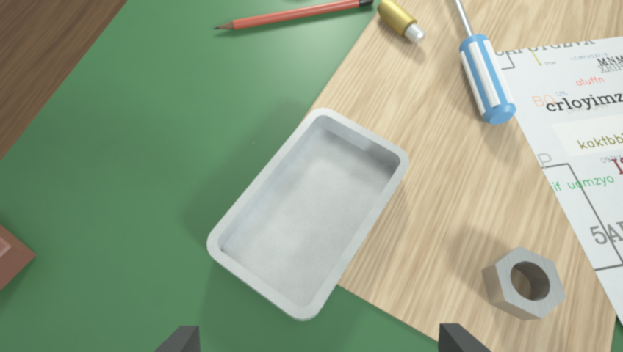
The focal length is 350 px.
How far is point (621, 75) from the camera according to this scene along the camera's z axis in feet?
0.88

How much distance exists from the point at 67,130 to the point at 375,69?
0.22m

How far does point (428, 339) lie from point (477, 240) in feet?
0.21

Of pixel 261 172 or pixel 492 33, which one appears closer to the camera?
pixel 261 172

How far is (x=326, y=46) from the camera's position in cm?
28.0

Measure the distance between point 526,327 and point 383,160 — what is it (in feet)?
0.40

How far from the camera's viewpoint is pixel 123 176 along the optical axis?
227 mm

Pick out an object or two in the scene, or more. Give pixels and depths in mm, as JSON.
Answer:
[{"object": "nut", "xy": [538, 280], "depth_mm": 192}, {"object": "tray", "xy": [308, 212], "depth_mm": 213}, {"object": "screwdriver", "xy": [484, 72], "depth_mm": 241}, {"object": "pen", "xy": [294, 14], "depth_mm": 287}, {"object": "plug", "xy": [400, 21], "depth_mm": 271}]

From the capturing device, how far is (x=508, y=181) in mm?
228

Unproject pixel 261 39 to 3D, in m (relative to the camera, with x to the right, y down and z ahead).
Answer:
(-0.040, -0.110, 0.282)

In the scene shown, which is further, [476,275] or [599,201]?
[599,201]

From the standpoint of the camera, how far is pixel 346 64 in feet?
0.88

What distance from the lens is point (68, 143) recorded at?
0.779 ft

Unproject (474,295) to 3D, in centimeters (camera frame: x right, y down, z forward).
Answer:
(9.1, 6.7, 19.6)

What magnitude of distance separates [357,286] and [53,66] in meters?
1.42

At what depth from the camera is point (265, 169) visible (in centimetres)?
20.8

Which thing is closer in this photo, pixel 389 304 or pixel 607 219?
pixel 389 304

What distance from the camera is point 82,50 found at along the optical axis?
48.54 inches
